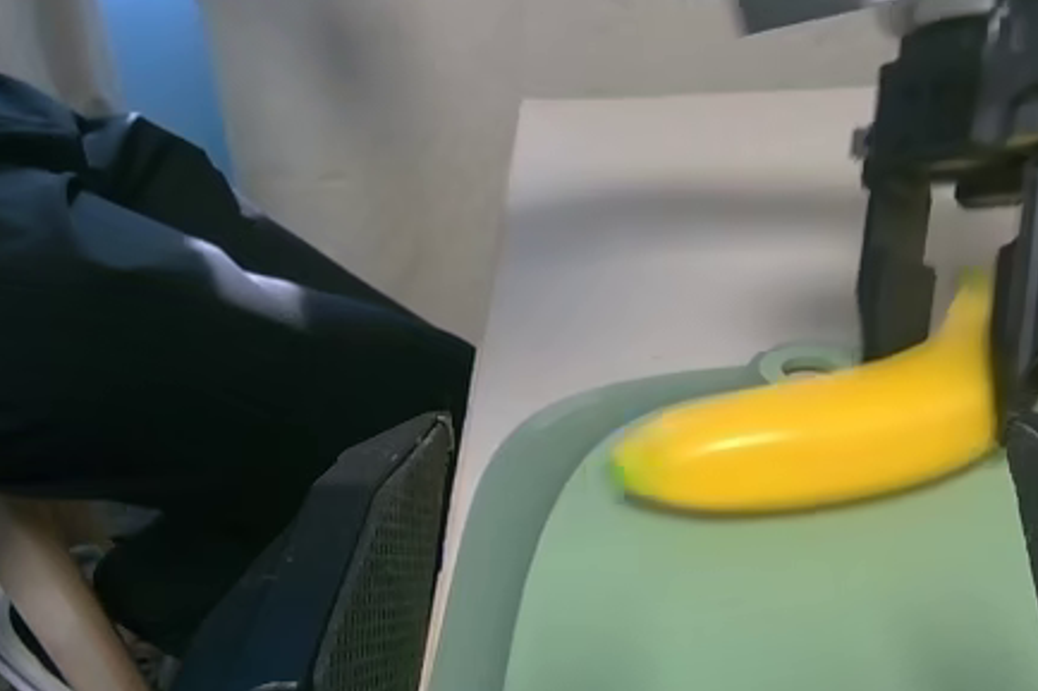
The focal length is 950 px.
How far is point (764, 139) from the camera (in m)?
0.578
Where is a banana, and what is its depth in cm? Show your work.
Location: (893, 424)
Edges: (665, 506), (988, 361)
Size in pixels = sqrt((988 - 665)^2 + (506 - 361)^2) = 354 px
True size ≈ 10.2 cm
Depth = focal length * true size / size in pixels = 950 * 10.2 / 354 = 27.4 cm
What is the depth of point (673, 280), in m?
0.404
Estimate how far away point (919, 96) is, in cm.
27.4
